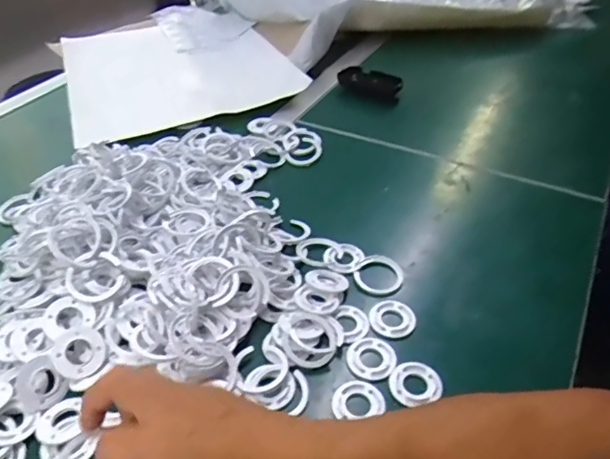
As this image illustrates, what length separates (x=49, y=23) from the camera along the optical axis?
2.10 meters

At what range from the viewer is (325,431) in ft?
1.04

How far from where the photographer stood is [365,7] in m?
0.97

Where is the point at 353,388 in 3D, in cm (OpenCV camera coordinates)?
(4.3, 13.9, 44.5)

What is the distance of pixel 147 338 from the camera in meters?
0.44

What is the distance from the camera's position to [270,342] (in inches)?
18.67

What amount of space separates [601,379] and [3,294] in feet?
4.59

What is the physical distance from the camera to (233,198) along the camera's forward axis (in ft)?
2.06

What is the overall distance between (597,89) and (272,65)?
0.52 meters

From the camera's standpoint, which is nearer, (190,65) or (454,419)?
(454,419)

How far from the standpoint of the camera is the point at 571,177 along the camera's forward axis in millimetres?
975

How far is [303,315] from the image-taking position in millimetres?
493

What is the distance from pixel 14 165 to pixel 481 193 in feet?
2.38

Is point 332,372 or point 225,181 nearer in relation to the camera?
point 332,372

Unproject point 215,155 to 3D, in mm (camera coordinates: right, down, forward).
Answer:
(-123, -102, 701)

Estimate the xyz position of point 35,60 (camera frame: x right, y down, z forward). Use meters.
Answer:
(-1.153, -0.720, 2.184)

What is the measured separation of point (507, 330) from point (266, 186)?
13.25 inches

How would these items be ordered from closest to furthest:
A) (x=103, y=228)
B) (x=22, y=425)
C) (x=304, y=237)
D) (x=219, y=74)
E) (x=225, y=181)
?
1. (x=22, y=425)
2. (x=103, y=228)
3. (x=304, y=237)
4. (x=225, y=181)
5. (x=219, y=74)

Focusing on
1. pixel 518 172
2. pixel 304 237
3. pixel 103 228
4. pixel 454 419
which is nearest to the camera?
pixel 454 419

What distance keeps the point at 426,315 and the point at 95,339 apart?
1.029 feet

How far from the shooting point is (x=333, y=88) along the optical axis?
84.7 cm

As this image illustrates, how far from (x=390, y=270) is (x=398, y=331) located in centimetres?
8.3

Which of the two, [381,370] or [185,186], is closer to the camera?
[381,370]
